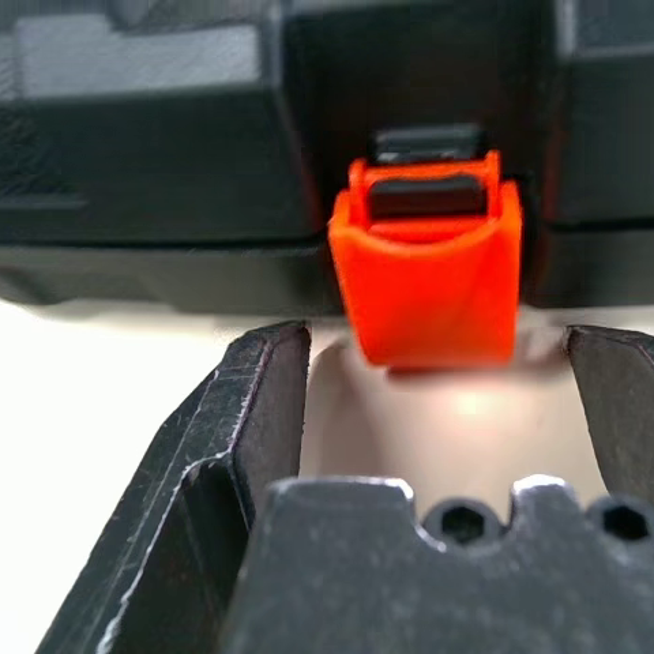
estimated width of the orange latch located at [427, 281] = 0.027m.
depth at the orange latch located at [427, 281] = 0.081m.
